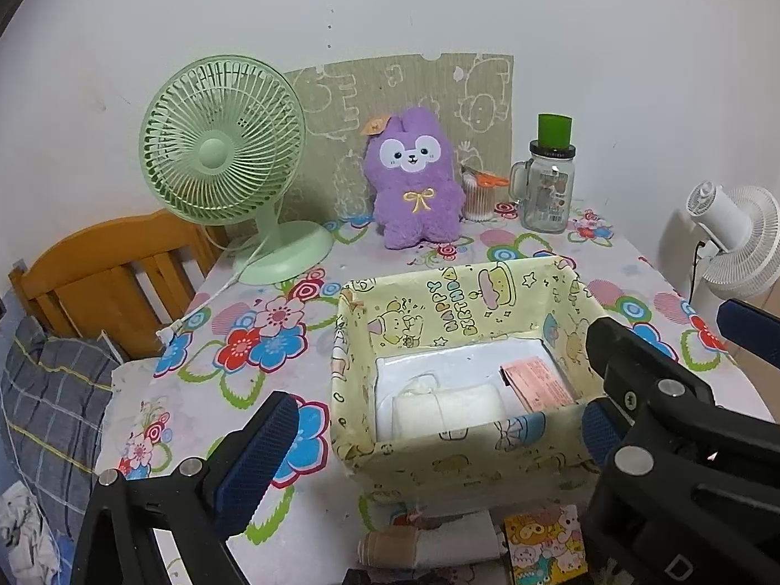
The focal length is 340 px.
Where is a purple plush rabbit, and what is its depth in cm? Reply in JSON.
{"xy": [407, 165], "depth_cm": 46.6}
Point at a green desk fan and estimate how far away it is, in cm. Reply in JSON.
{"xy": [222, 135], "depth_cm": 28.4}
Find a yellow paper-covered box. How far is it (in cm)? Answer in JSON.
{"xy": [538, 298], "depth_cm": 30.8}
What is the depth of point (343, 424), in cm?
17.3
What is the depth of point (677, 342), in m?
0.324
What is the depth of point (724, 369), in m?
0.284
